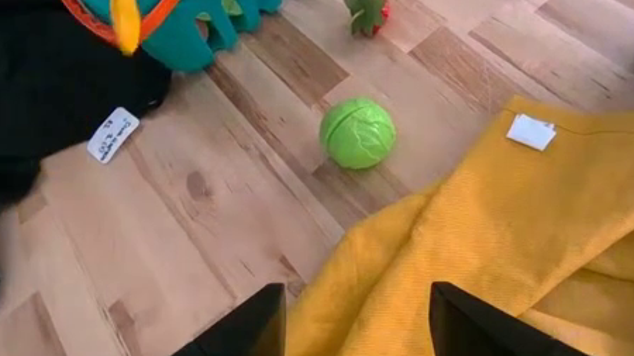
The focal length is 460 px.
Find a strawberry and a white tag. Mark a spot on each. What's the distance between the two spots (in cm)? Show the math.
Strawberry: pixel (364, 9), depth: about 36.0 cm
White tag: pixel (114, 135), depth: about 40.8 cm
Gap across the image: about 23.7 cm
Depth gap = 40.8 - 36.0 = 4.8 cm
Total distance = sqrt(gap across the image^2 + depth gap^2) = sqrt(23.7^2 + 4.8^2) = 24.2 cm
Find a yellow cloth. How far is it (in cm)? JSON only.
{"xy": [537, 237], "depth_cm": 26.9}
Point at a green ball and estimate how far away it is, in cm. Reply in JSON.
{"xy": [357, 132], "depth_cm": 30.5}
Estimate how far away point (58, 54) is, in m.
0.445
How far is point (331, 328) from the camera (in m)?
0.281
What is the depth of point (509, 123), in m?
0.306
